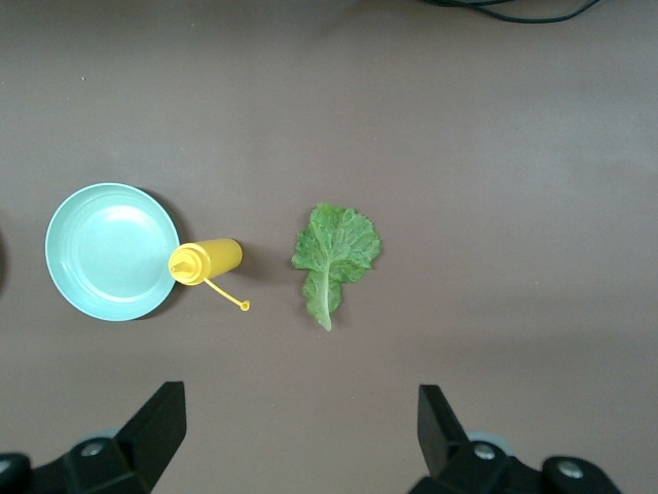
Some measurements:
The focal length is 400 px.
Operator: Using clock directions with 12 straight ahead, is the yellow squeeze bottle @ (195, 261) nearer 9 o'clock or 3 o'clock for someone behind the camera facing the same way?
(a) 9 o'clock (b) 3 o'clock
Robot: a
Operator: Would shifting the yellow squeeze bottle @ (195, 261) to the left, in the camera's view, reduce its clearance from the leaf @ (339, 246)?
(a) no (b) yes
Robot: a
